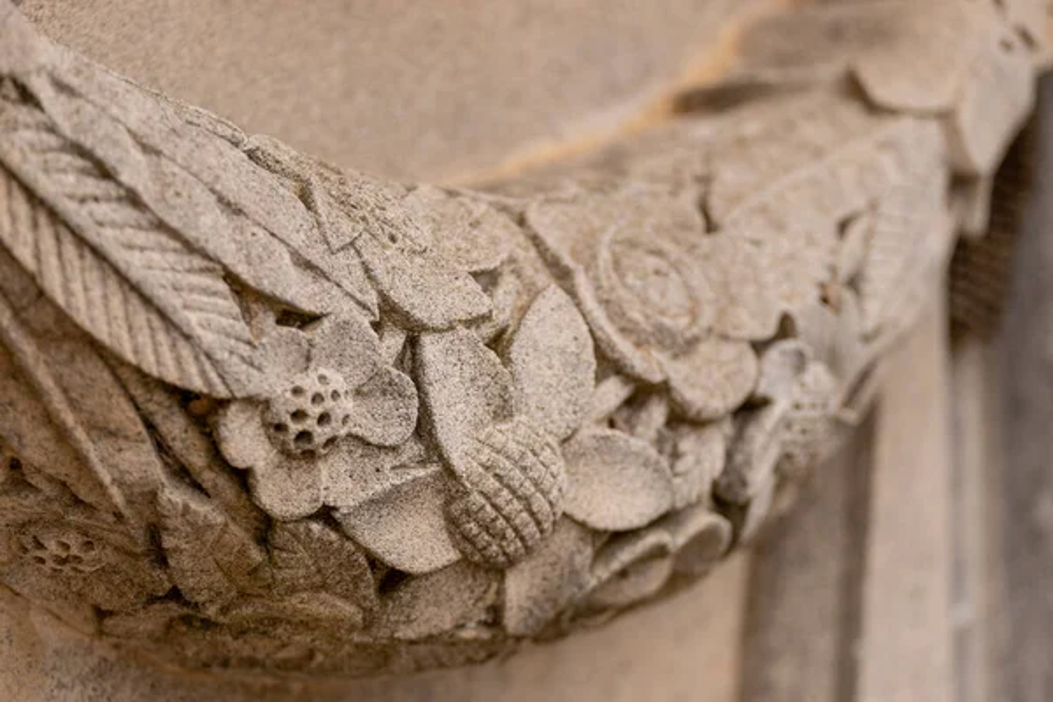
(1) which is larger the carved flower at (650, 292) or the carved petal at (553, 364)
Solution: The carved flower
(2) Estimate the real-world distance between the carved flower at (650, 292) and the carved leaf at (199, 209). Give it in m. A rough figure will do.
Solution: 0.24 meters
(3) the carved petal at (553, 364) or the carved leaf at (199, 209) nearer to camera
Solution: The carved leaf
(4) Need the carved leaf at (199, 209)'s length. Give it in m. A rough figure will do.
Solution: 0.14 meters
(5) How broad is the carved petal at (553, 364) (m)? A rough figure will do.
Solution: 0.03 meters
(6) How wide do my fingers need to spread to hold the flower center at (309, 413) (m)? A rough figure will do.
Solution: 0.03 meters
